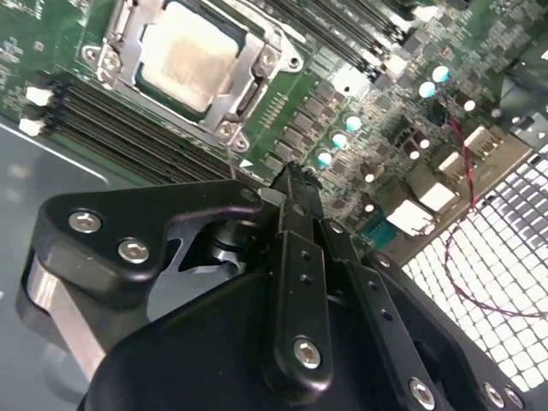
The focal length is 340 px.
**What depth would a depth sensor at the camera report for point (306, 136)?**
approximately 199 millimeters

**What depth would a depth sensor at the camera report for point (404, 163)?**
approximately 208 millimeters

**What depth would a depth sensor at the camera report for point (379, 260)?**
approximately 116 millimeters

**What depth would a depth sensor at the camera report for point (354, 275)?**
approximately 95 millimeters

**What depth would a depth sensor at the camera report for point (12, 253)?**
approximately 265 millimeters

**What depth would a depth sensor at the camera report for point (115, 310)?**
approximately 67 millimeters

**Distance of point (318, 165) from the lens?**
approximately 211 millimeters

